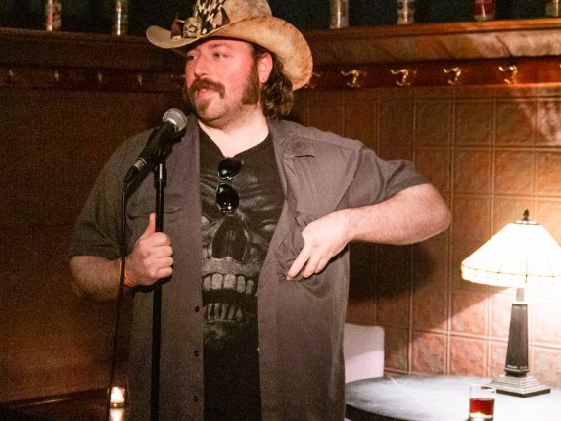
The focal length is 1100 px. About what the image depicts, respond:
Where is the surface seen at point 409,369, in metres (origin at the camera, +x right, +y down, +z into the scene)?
(0.53, 0.66, 4.58)

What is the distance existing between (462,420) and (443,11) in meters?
1.71

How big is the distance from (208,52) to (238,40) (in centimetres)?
9

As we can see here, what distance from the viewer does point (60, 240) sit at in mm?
4574

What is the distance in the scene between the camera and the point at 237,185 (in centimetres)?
250

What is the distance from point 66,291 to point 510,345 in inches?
72.3

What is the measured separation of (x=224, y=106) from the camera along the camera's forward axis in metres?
2.48

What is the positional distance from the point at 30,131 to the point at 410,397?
73.2 inches

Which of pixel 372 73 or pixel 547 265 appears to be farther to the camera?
pixel 372 73

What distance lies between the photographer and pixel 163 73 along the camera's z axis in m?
4.89

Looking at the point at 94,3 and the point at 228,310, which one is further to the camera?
the point at 94,3

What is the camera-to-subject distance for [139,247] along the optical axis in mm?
2252

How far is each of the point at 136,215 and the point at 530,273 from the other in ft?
5.72

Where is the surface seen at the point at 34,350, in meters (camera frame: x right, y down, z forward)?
(-1.02, 0.58, 4.51)

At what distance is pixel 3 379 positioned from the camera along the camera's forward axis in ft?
14.5

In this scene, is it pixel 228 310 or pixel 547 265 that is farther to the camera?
pixel 547 265

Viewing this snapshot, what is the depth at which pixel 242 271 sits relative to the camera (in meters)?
2.40

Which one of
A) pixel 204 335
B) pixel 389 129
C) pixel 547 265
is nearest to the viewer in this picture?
pixel 204 335

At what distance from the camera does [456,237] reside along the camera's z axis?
14.6 ft

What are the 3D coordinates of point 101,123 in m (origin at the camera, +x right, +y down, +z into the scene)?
(-0.77, -0.37, 4.68)

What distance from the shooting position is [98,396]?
4463mm

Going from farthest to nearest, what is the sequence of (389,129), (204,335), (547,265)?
1. (389,129)
2. (547,265)
3. (204,335)

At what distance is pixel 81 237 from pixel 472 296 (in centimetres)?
220
